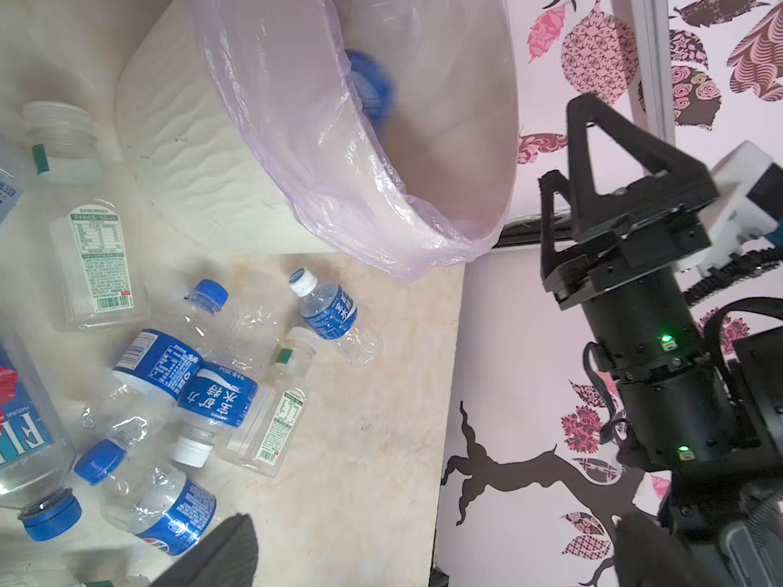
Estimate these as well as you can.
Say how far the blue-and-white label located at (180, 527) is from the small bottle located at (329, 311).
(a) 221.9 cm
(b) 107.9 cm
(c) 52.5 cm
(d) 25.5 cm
d

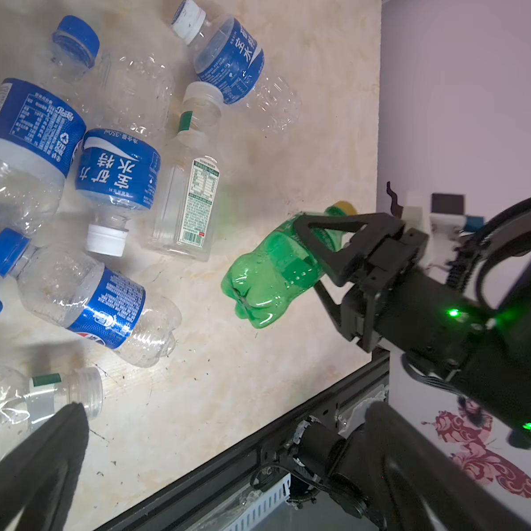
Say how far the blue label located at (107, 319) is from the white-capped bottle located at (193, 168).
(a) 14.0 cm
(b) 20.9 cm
a

